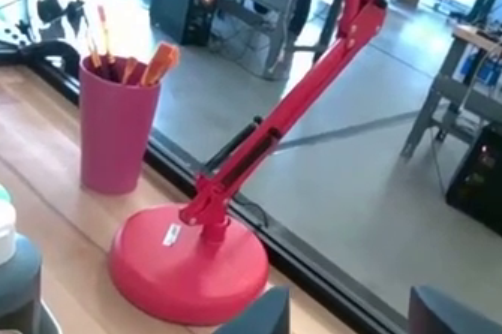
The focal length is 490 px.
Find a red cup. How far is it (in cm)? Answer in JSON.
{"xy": [117, 105], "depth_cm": 46.4}
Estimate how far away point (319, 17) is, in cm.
377.3
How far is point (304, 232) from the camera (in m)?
2.09
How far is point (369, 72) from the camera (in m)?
4.36
